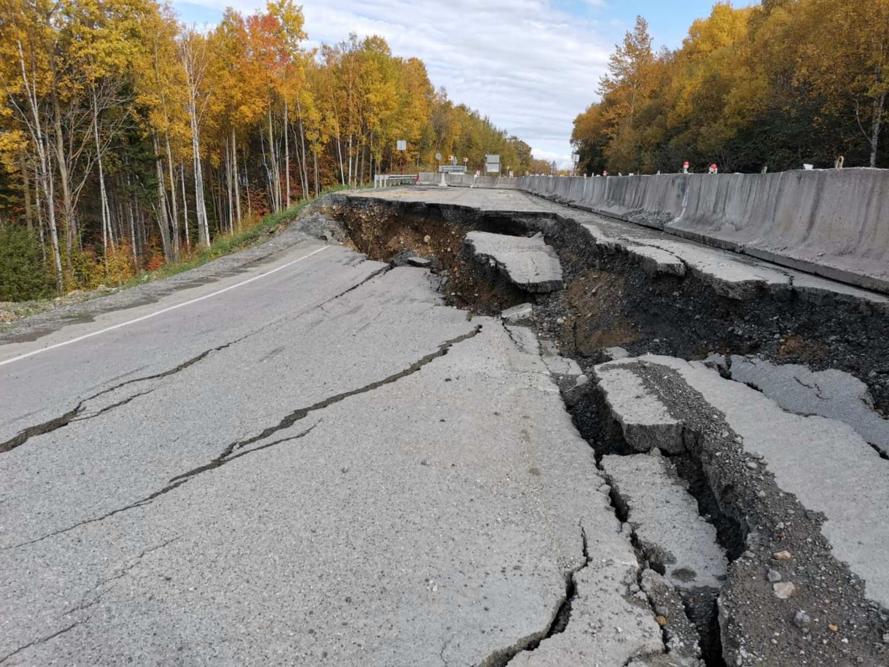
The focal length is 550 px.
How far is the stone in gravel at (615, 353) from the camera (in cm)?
623.6
